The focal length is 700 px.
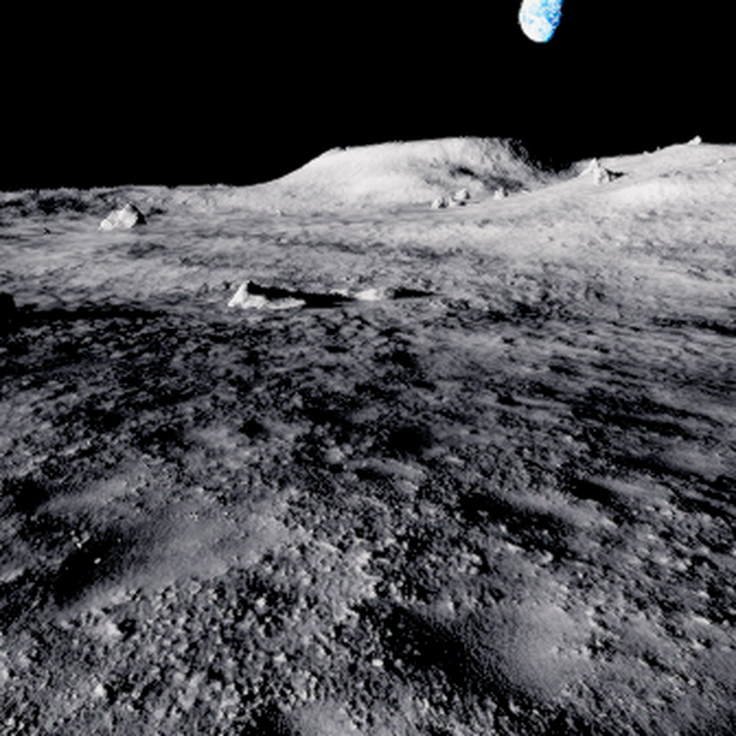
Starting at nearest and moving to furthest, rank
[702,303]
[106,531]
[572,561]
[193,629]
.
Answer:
[193,629], [572,561], [106,531], [702,303]

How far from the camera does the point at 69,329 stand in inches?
817

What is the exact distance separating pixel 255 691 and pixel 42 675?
1.10m

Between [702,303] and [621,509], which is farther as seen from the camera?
[702,303]

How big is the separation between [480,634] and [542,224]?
2746 inches

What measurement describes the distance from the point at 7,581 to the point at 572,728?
3.55 m

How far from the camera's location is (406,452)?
787cm

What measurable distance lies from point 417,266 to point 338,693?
47.7 metres

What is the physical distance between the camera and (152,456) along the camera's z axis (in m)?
7.58

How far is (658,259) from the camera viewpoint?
4693 cm

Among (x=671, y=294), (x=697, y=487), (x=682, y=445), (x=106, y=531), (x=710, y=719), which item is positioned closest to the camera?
(x=710, y=719)

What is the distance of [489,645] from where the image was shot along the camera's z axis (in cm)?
402

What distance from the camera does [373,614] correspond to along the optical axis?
4.36m

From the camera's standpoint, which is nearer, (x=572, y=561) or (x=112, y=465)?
(x=572, y=561)

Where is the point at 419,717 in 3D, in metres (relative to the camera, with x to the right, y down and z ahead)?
(0.22, 1.54, 3.45)

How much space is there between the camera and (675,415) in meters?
9.77

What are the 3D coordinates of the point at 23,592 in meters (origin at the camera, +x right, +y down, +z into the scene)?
(-2.19, 1.38, 4.63)

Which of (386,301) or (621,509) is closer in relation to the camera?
(621,509)

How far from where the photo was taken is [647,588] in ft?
15.1

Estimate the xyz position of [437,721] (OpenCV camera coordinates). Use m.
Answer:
(0.30, 1.54, 3.42)

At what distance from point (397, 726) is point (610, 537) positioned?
8.57ft

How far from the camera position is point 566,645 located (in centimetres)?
400

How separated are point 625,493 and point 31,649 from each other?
472 centimetres
